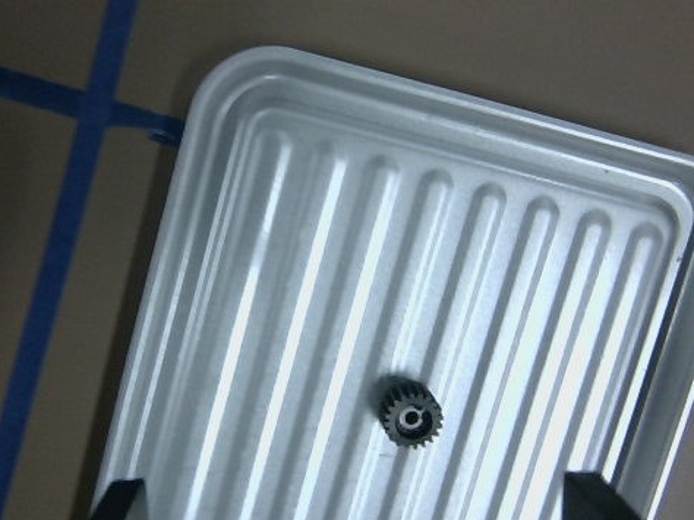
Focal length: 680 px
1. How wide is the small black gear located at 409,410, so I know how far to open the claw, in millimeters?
22 mm
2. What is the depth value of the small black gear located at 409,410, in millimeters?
244 mm
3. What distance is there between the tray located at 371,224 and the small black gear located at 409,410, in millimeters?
68 mm
